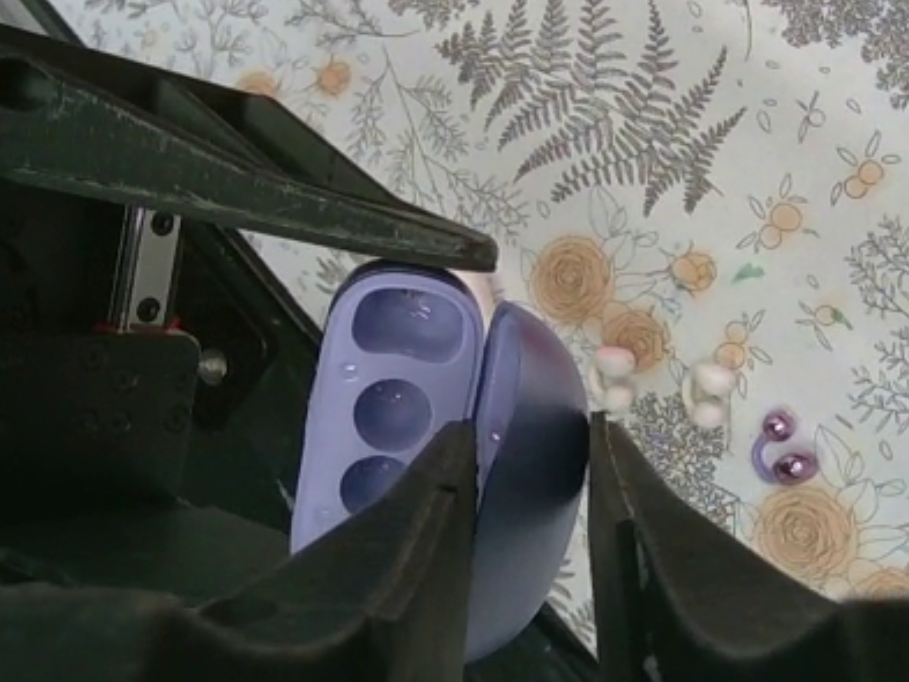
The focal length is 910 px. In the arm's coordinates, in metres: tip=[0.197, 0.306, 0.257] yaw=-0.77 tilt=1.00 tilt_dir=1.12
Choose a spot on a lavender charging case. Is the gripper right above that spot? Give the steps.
Lavender charging case: pixel (410, 364)
Where the gripper would land: (541, 438)
Offset right in the image ≈ -0.020 m
Offset up in the image ≈ 0.012 m
Image right, in the arm's axes = (cos(yaw), sin(yaw)) = (cos(-0.77), sin(-0.77)) = (0.718, -0.696)
Image up, in the arm's axes = (-sin(yaw), cos(yaw)) = (0.696, 0.718)
Move = offset right × image right + offset up × image up = -0.020 × (0.718, -0.696) + 0.012 × (0.696, 0.718) = (-0.006, 0.023) m
New position = tip + move = (0.197, 0.306) + (-0.006, 0.023) = (0.191, 0.329) m
Length of the move = √((-0.006)² + 0.023²) = 0.024 m
Lined up (within 0.02 m)? 0.024 ≥ 0.02, so no
